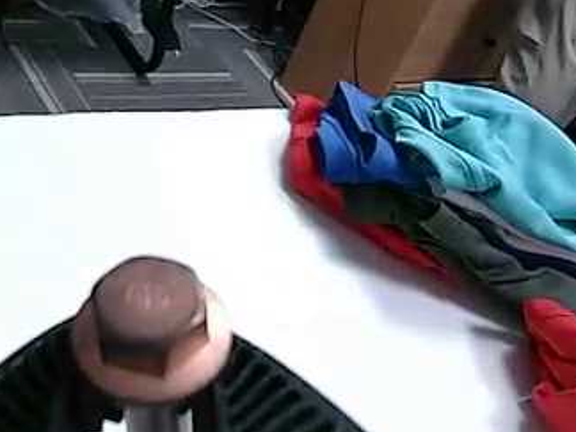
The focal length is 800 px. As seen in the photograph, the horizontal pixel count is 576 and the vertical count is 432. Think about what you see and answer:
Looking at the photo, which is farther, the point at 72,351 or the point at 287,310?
the point at 287,310

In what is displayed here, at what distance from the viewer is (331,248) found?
56.6 cm

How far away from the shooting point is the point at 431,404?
1.573 ft

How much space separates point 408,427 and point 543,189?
8.24 inches

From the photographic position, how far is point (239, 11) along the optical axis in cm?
249.2

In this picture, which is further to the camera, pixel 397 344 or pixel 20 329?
pixel 397 344

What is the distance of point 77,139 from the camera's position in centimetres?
55.8

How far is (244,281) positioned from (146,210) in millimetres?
83

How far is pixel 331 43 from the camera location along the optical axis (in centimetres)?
197.8

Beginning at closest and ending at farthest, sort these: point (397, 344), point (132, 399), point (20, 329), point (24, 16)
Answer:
point (132, 399) → point (20, 329) → point (397, 344) → point (24, 16)

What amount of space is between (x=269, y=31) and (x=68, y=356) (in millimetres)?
2420

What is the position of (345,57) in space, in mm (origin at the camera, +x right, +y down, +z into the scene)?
(137, -379, 1940)

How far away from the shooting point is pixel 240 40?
234.6 centimetres

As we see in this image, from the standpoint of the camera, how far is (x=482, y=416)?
0.49m

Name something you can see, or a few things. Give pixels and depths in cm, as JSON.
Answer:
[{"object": "copper bolt", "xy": [150, 324], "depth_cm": 11.0}]

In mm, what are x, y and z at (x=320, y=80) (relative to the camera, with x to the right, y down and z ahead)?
(82, -338, 2020)

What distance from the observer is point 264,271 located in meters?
0.52

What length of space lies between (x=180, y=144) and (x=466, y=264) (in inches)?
8.69
